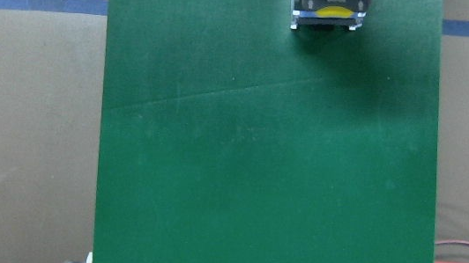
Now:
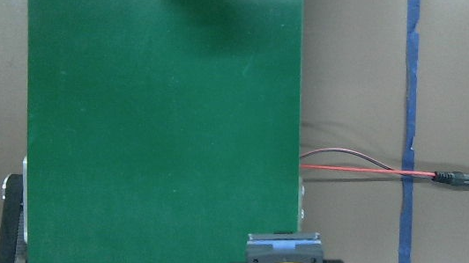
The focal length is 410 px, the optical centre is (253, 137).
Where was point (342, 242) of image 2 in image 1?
out of view
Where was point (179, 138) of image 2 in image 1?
[282, 237]
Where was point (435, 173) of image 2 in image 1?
out of view
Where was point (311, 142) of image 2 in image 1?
hidden
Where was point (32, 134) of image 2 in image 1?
[101, 226]
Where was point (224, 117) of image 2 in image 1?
[340, 211]
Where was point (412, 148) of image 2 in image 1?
out of view
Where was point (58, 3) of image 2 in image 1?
[143, 65]
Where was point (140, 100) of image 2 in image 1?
[236, 187]
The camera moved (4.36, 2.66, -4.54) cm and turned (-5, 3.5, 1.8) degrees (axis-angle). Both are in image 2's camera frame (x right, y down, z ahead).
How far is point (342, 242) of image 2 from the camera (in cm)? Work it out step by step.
In image 1: out of view, so can't triangulate
Depth by eye: about 31.2 cm
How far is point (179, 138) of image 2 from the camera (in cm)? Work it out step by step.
In image 1: (282, 237)
Lens distortion: small
Without the rotation = (282, 237) rotated by (5, -3.5, -1.8) degrees = (259, 199)
Shift in x = 259 - 179 = 80 px
Pixels from centre = 259 - 253 = 6 px
Depth = (focal length * move right - pixels from centre * move ahead) / shift = (410 * 4.36 - 6 * (-4.54)) / 80 = (1787.6 - (-27.24)) / 80 = 1814.84 / 80 = 22.7 cm
